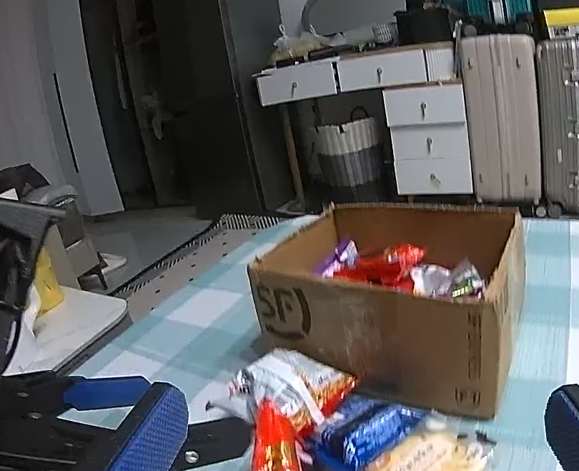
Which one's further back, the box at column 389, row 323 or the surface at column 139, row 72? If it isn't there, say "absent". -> Measured from the camera, the farther of the box at column 389, row 323 and the surface at column 139, row 72 is the surface at column 139, row 72.
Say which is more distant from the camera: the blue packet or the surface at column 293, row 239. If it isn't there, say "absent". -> Of the blue packet and the surface at column 293, row 239, the more distant from the viewpoint is the surface at column 293, row 239.
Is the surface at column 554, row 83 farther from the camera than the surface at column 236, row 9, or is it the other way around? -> From the camera's viewpoint, the farther of the surface at column 554, row 83 and the surface at column 236, row 9 is the surface at column 236, row 9.
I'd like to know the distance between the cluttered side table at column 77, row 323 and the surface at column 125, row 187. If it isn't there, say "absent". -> The real-world distance between the cluttered side table at column 77, row 323 and the surface at column 125, row 187 is approximately 8.7 feet.
